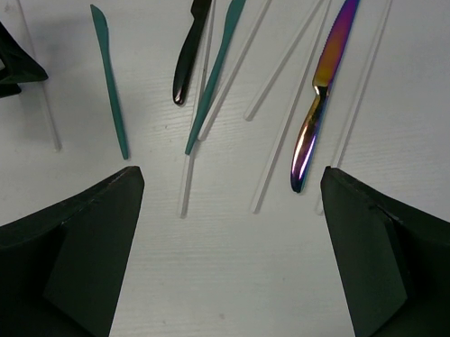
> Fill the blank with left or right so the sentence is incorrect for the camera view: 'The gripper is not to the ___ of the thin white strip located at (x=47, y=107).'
Right.
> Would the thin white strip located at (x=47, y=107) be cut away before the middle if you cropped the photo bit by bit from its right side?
No.
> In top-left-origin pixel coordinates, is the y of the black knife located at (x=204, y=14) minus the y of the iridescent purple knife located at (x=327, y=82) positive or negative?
Negative.
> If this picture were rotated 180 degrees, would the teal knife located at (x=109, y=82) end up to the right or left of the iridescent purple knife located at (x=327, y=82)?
Right.
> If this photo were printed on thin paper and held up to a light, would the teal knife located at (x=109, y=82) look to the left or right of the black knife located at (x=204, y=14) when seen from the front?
Left.
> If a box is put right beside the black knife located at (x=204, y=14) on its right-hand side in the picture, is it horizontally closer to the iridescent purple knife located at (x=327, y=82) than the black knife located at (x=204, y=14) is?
Yes.
